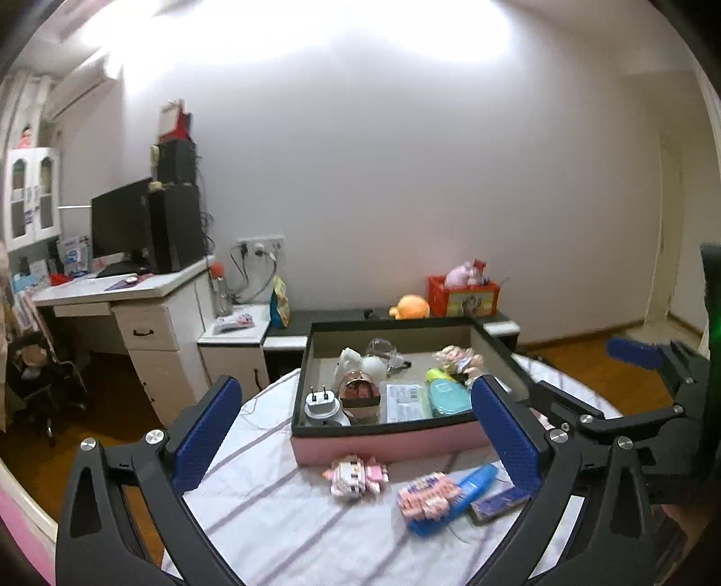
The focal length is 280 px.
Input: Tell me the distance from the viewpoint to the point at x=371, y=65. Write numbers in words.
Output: one hundred three centimetres
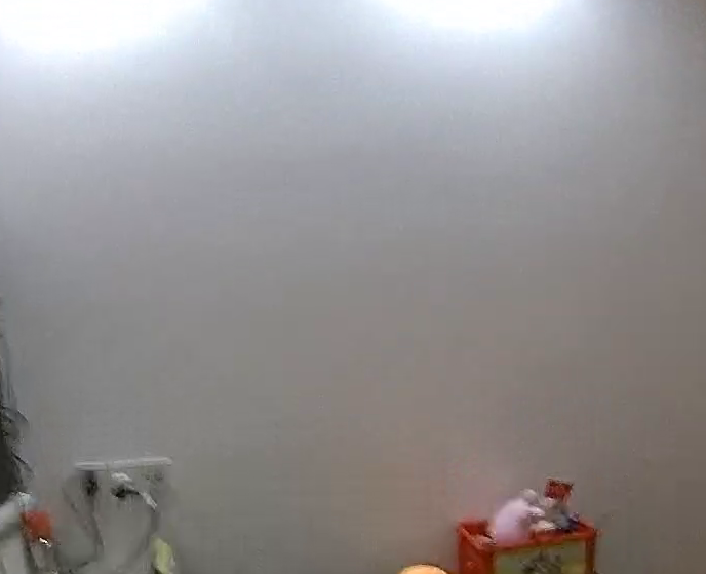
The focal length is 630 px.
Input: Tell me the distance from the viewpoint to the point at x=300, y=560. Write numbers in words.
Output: one hundred fifty centimetres
